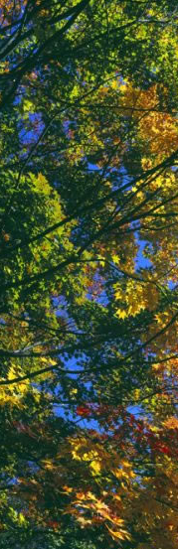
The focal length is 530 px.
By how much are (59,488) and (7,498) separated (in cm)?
210

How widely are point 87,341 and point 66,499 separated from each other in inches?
71.4

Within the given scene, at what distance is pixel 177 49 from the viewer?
564 cm

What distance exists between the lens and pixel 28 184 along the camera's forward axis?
4.32m

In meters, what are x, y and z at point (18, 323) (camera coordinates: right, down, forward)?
(-0.87, 0.61, 6.58)

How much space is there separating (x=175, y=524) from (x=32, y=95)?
4578mm

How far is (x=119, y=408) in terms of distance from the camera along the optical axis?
601 cm

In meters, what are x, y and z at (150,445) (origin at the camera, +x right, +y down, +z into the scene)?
(0.65, 1.80, 5.47)

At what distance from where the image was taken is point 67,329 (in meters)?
6.83

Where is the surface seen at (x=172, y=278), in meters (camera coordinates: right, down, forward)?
(1.01, 0.06, 6.42)

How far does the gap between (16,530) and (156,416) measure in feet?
7.07

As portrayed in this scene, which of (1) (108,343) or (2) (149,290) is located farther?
(1) (108,343)

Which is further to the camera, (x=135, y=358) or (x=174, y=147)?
(x=135, y=358)

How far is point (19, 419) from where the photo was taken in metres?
6.11

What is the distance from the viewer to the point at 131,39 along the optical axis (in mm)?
5090

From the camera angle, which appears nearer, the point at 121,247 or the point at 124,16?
the point at 124,16

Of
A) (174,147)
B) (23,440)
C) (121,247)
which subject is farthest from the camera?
(121,247)

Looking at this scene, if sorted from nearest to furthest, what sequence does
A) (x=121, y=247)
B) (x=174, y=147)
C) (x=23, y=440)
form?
(x=174, y=147) → (x=23, y=440) → (x=121, y=247)

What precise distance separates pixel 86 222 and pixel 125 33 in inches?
69.0

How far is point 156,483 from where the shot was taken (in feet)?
16.4

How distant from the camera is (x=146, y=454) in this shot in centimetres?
562

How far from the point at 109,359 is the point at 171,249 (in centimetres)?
159

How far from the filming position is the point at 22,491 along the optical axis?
5917 mm
